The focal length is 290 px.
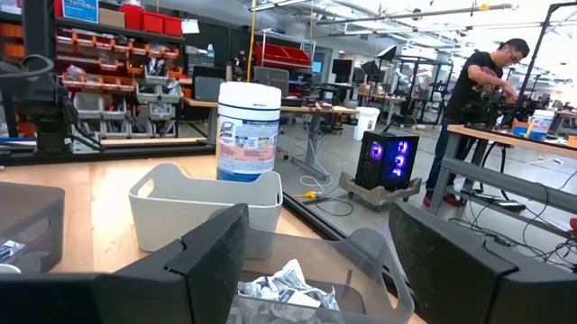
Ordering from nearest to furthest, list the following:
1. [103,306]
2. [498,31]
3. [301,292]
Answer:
[103,306] → [301,292] → [498,31]

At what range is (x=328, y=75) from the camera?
207.25 inches

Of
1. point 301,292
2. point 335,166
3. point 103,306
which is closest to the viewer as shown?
point 103,306

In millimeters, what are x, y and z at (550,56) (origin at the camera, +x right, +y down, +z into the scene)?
(3482, -1431, 3868)

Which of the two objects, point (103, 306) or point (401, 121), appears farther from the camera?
point (401, 121)

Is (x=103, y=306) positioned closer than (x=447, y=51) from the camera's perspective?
Yes

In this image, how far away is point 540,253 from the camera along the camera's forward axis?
2.228m

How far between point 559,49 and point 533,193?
348.7cm

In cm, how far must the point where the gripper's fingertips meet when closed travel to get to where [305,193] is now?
281.8

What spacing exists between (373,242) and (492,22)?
5.850m

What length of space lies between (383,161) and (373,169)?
0.405 feet

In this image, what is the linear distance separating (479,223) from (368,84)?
3059 millimetres

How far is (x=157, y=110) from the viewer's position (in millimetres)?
2269

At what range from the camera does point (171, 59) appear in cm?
227.6

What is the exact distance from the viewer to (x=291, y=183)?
3.117m

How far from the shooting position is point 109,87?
81.17 inches

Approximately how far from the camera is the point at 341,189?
10.345ft

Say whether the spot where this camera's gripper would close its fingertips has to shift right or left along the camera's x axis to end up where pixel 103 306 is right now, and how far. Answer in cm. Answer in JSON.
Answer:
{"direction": "left", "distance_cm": 3.4}

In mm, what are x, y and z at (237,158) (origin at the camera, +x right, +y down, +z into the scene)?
(-89, -8, 502)

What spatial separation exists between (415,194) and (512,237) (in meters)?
0.942

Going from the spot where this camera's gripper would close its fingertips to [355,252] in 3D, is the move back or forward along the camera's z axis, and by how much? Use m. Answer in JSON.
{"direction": "forward", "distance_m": 0.277}

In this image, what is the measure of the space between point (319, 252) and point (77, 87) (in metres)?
2.284

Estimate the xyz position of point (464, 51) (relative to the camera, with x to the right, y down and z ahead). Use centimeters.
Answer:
(309.4, -197.2, 511.6)

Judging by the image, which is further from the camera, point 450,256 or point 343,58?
point 343,58

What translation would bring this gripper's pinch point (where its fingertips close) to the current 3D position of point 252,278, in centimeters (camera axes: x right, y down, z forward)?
(-5.8, 13.3, 27.4)

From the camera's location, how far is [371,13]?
514.4cm

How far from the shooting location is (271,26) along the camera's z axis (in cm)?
506.9
